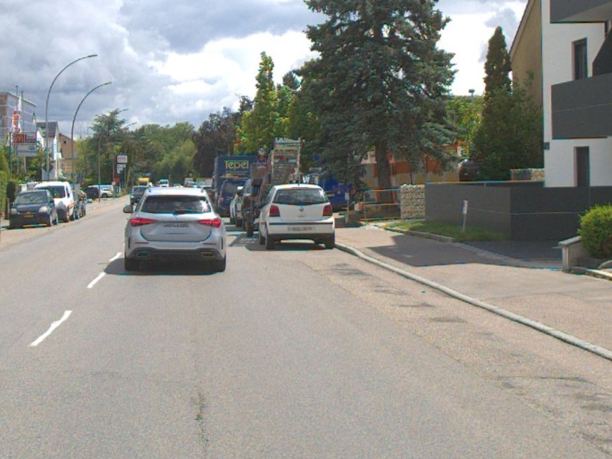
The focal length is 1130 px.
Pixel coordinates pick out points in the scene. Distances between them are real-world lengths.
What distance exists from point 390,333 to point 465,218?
14710 mm

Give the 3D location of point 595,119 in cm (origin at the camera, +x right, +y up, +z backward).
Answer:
(660, 242, -2670)

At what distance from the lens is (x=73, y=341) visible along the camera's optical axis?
11.2 m

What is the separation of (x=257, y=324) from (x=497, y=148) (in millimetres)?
31865

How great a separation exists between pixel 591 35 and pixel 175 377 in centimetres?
2412

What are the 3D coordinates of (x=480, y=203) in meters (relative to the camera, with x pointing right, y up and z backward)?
(4.33, 0.62, -28.93)

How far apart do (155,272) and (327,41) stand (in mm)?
22801

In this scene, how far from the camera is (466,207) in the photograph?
26.5 meters

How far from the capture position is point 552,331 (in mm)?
12099

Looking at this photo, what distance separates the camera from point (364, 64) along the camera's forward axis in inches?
1614

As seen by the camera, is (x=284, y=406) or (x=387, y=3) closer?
(x=284, y=406)

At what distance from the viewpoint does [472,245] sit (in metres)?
24.9

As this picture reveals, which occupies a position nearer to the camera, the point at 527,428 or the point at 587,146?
the point at 527,428

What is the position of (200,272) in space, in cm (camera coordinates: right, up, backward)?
(-188, -74, -2009)

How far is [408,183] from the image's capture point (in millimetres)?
44589

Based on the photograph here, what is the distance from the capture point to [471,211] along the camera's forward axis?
29417 millimetres

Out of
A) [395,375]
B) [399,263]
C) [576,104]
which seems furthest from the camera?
[576,104]

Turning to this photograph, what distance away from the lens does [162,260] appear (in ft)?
63.2

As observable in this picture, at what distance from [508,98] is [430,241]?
19553mm

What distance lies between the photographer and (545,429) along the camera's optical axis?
24.4 ft

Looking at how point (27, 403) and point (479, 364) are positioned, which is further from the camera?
point (479, 364)

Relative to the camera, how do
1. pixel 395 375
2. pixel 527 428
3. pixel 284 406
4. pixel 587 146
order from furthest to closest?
pixel 587 146, pixel 395 375, pixel 284 406, pixel 527 428

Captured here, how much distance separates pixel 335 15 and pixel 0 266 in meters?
21.6
